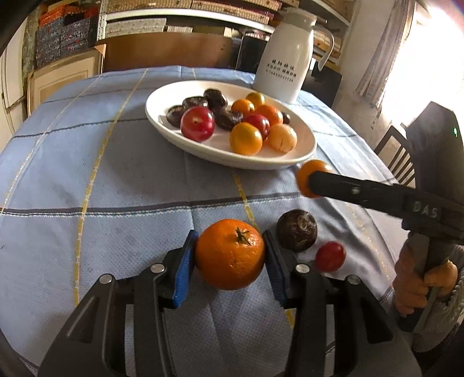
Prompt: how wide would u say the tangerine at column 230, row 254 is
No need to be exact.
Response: Approximately 41 mm

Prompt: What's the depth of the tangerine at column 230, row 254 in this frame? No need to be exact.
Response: Approximately 92 mm

